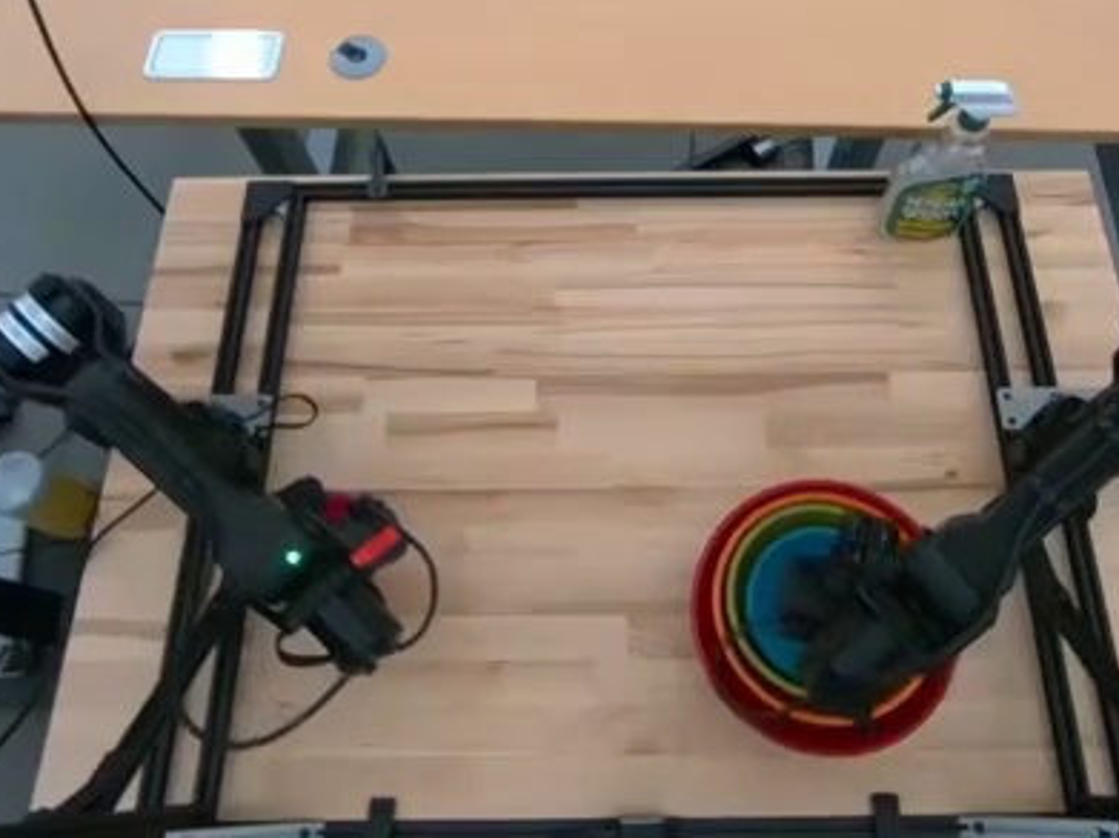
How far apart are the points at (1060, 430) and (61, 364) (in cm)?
88.4
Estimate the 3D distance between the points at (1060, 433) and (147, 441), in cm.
81.0
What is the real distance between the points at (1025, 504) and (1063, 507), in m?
0.024
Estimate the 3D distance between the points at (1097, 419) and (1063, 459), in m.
0.036
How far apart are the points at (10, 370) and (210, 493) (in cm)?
16.9
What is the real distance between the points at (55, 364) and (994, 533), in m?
0.707
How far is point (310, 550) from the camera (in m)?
0.713
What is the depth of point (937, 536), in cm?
65.1
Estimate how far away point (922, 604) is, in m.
0.653
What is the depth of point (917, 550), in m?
0.652
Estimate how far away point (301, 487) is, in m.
0.894
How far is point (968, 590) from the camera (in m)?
0.638
